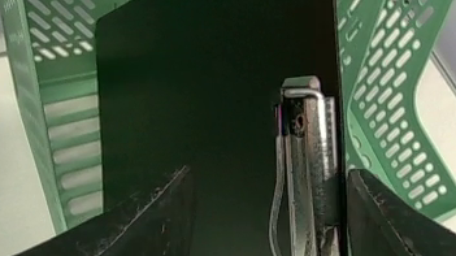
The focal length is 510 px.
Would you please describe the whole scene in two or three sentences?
A dark, flat board with a shiny metal clip mechanism sits in a green plastic basket with slotted sides. Two dark gripper fingers reach in from the bottom of the view, near the metal part. The surface around the basket is pale.
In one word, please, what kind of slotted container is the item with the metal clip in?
Basket
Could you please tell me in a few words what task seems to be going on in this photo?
Gripping a clipboard-like item at a basket
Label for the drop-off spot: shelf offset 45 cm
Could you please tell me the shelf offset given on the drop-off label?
45 cm
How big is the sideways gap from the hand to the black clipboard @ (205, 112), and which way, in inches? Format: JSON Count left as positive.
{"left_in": 1.2}
